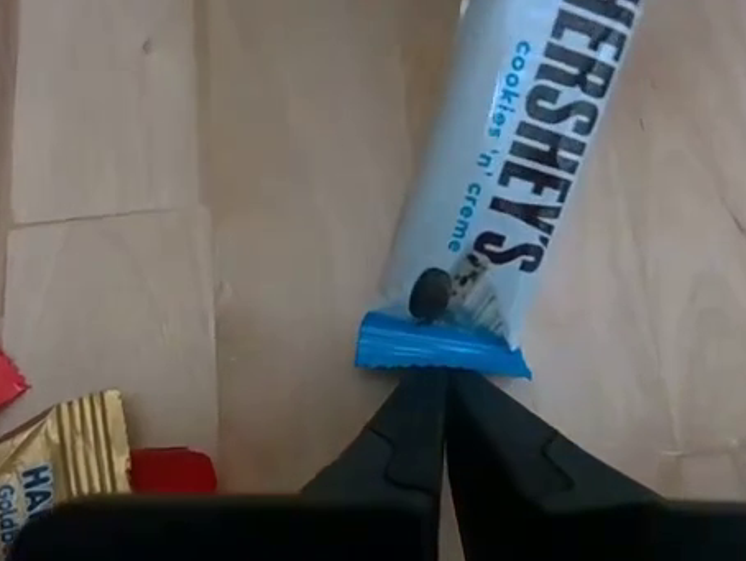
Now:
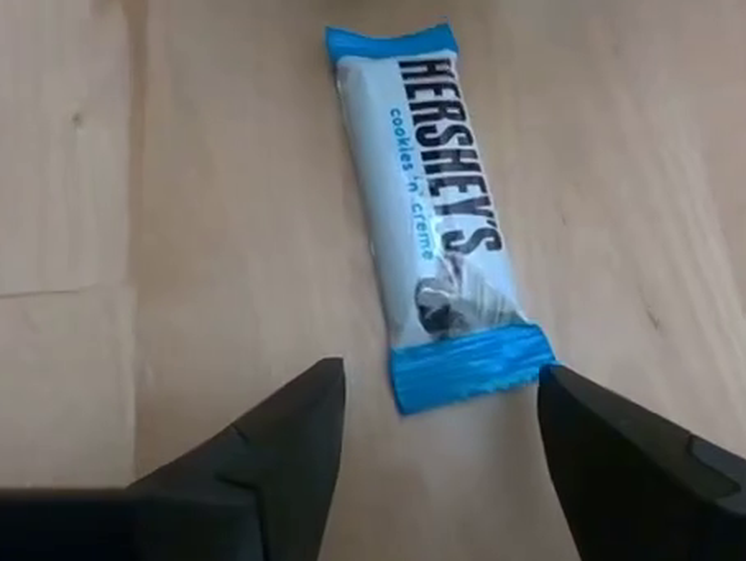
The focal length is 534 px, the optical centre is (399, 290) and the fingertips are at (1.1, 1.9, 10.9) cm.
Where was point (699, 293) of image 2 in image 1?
out of view
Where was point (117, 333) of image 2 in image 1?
[194, 250]
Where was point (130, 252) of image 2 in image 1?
[201, 173]
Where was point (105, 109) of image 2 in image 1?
[172, 35]
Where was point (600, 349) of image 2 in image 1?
[678, 260]
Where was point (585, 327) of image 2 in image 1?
[662, 237]
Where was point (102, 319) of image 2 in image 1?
[180, 237]
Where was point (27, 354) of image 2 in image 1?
[116, 270]
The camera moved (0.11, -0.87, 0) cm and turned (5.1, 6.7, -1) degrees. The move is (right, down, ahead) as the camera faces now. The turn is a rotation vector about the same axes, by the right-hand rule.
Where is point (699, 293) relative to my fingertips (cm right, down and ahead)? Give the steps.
Match in image 1: out of view, so can't triangulate
Estimated depth: about 12.7 cm
Right of the camera = (x - centre x) * depth / focal length = (699 - 399) * 12.7 / 534 = 7.1 cm
Down from the camera = (y - centre y) * depth / focal length = (293 - 290) * 12.7 / 534 = 0.1 cm
Offset = (right, down, depth) - fingertips = (7.1, 0.1, 12.7) - (1.1, 1.9, 10.9) = (6.0, -1.8, 1.8) cm
Would the fingertips close on that exact spot? no
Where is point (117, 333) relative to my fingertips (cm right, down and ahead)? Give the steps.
Match in image 1: (194, 250)
Lens distortion: small
Corrected for the turn = (194, 250) rotated by (-5.1, -6.7, 1) degrees = (120, 292)
Parallax in y = 292 - 333 = -41 px
Pixels from centre = 292 - 290 = 2 px
Depth = (focal length * move down - pixels from centre * move ahead) / parallax = (534 * (-0.87) - 2 * 0) / (-41) = (-464.58 - 0) / (-41) = -464.58 / (-41) = 11.3 cm
Right of the camera = (x - centre x) * depth / focal length = (117 - 399) * 11.3 / 534 = -6.0 cm
Down from the camera = (y - centre y) * depth / focal length = (333 - 290) * 11.3 / 534 = 0.9 cm
Offset = (right, down, depth) - fingertips = (-6.0, 0.9, 11.3) - (1.1, 1.9, 10.9) = (-7.1, -1.0, 0.4) cm
Would the fingertips close on that exact spot? no
